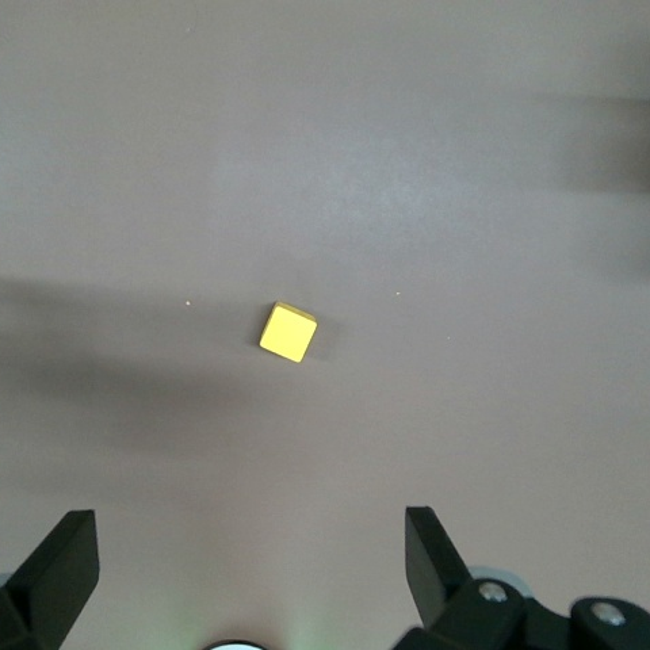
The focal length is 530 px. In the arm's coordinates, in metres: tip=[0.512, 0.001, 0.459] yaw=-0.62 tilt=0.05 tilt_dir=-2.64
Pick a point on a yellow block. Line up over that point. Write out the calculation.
Yellow block: pixel (290, 328)
Where the gripper would land: (280, 322)
Offset right in the image ~ 0.010 m
Offset up in the image ~ -0.006 m
Image right, in the arm's axes = (cos(yaw), sin(yaw)) = (cos(-0.62), sin(-0.62)) = (0.814, -0.581)
Image up, in the arm's axes = (-sin(yaw), cos(yaw)) = (0.581, 0.814)
Move = offset right * image right + offset up * image up = 0.010 * (0.814, -0.581) + (-0.006) * (0.581, 0.814) = (0.005, -0.011) m
Target = tip + move = (0.512, 0.001) + (0.005, -0.011) = (0.517, -0.010) m
Length of the move = sqrt(0.005**2 + (-0.011)**2) = 0.012 m
Lined up to begin with (within 0.02 m)? 0.012 < 0.02, so yes
